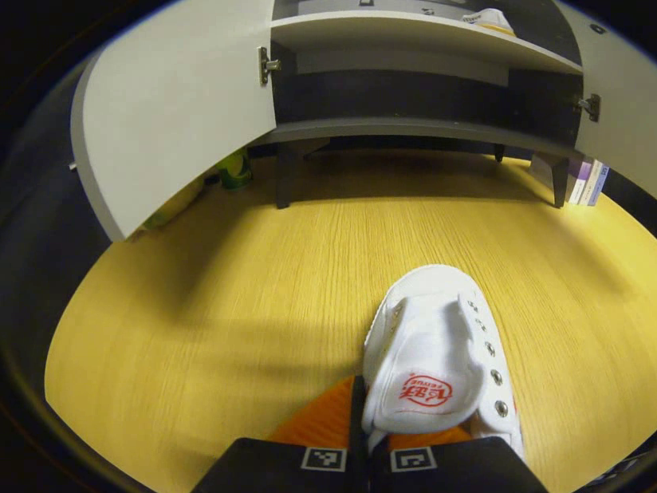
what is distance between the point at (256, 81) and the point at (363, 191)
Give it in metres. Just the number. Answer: 0.246
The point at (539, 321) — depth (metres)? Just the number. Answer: 0.164
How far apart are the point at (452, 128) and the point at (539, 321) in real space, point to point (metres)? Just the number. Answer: 0.261
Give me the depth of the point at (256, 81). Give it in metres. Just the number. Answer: 0.210
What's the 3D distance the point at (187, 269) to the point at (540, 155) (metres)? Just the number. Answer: 0.536
